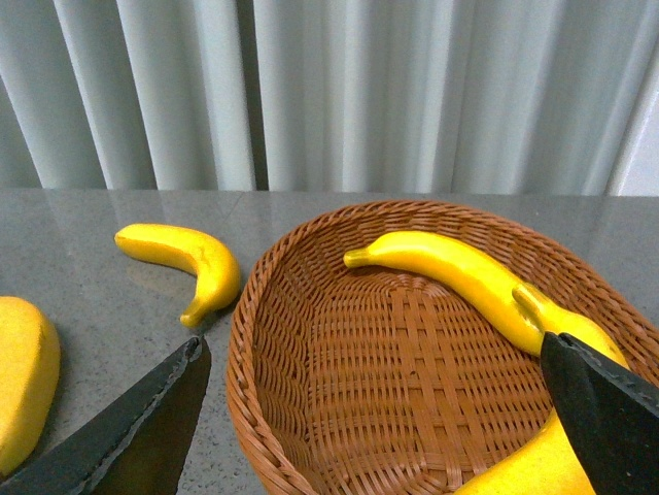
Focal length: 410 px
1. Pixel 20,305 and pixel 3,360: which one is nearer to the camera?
pixel 3,360
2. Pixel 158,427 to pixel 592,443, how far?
~0.086 m
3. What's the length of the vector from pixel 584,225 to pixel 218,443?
~0.498 m
